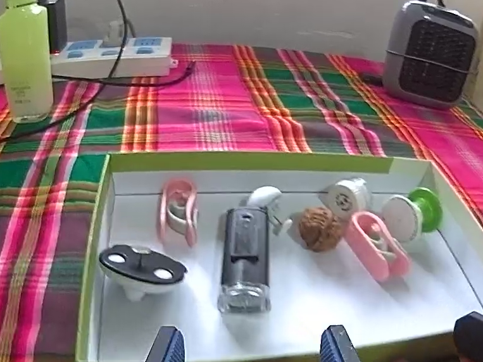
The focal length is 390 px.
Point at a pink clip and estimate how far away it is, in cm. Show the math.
Position in the image: (383, 256)
Opposite edges: (351, 215), (397, 276)
Size in pixels = √((397 - 351)² + (276 - 215)²) = 76 px
Physical size ≈ 4.9 cm
Distance from the camera = focal length × physical size / size in pixels = 390 × 4.9 / 76 = 25.1 cm
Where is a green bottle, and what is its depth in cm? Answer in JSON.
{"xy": [24, 50], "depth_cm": 27.3}
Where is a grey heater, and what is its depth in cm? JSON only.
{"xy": [432, 42], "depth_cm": 39.4}
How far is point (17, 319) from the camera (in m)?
0.183
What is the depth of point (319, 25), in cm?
58.9
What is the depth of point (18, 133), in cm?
30.5
